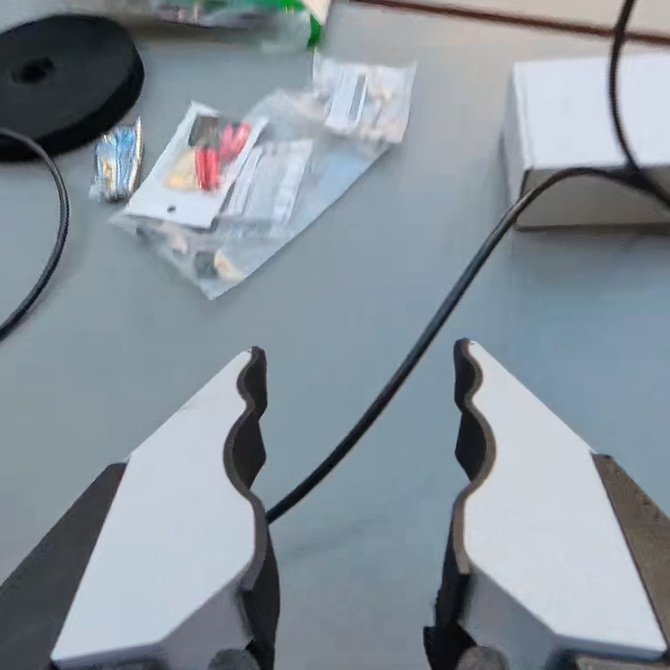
In this image, the depth of the surface at (214, 462) is roughly 0.09 meters.
The segment joining the white box at (648, 131) and the surface at (387, 366) has a length of 0.22 meters.
The white box at (648, 131) and the surface at (73, 518) differ in depth, and the closer of them is the surface at (73, 518).
